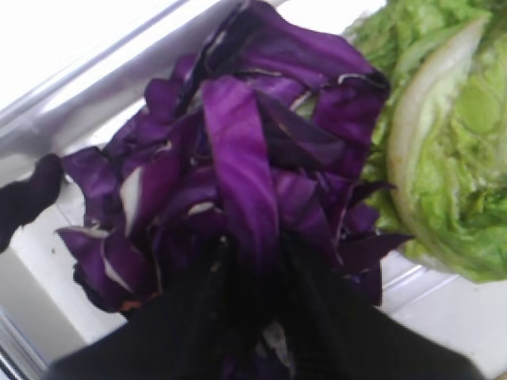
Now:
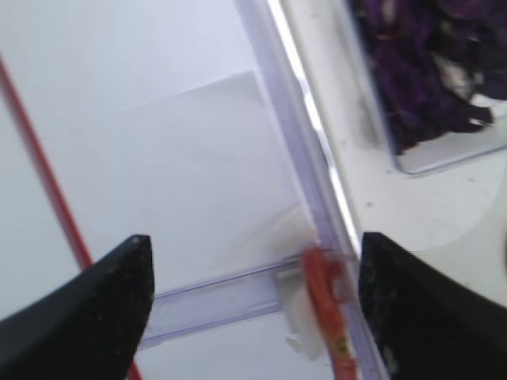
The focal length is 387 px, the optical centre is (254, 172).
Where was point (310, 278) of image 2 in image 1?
out of view
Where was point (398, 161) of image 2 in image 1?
out of view
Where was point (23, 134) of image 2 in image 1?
out of view
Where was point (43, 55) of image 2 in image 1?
out of view
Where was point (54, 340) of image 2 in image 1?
on the gripper
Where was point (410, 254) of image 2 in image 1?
on the gripper
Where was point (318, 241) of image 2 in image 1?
out of view
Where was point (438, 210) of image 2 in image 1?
out of view
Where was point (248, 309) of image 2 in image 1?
out of view
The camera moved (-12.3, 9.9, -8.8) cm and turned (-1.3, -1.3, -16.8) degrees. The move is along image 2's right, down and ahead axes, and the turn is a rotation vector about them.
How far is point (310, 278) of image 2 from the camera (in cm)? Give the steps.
In image 1: out of view, so can't triangulate
Estimated depth ≈ 21.4 cm
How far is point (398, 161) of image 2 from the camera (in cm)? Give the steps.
In image 1: out of view, so can't triangulate
Estimated depth ≈ 24.9 cm
